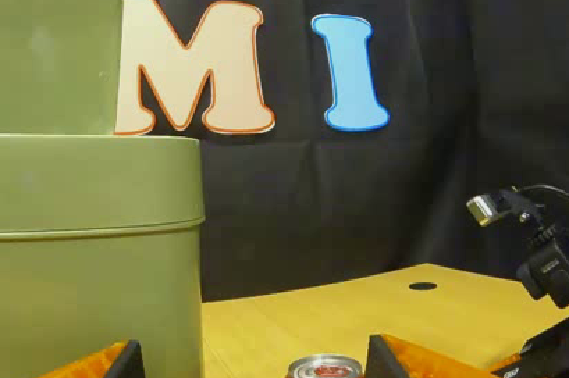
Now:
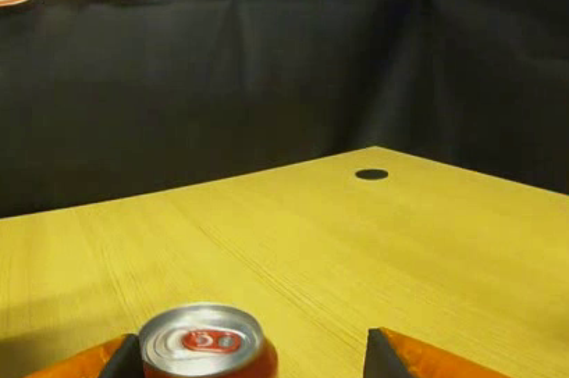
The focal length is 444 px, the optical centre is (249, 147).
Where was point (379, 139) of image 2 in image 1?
[430, 258]
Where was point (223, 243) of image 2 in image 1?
[303, 339]
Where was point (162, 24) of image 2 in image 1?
[253, 161]
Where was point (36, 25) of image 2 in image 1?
hidden
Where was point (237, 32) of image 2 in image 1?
[314, 169]
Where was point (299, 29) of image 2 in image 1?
[365, 166]
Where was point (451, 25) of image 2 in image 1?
[494, 150]
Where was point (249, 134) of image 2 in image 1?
[320, 251]
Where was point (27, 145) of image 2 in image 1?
hidden
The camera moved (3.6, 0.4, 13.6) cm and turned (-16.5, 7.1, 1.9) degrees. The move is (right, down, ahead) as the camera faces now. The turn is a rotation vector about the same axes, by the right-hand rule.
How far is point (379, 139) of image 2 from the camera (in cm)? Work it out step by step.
In image 1: (430, 258)
Lens distortion: too large to triangulate
Depth: about 91.0 cm
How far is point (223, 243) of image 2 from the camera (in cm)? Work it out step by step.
In image 1: (303, 339)
Lens distortion: too large to triangulate
Depth: about 47.8 cm
